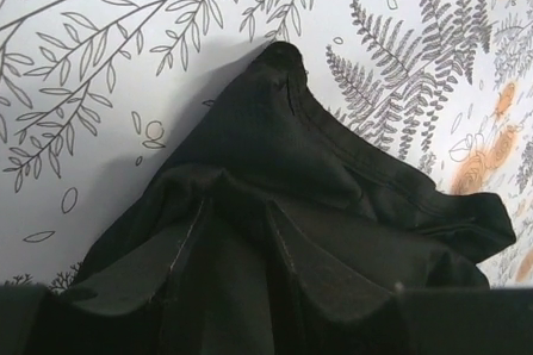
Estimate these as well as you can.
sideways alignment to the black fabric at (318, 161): right 3.0 cm
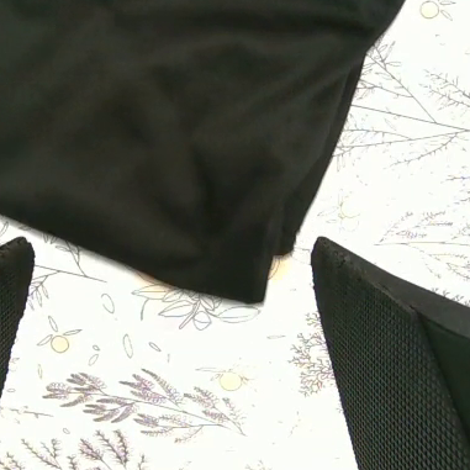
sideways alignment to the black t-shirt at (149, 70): left 1.1 cm
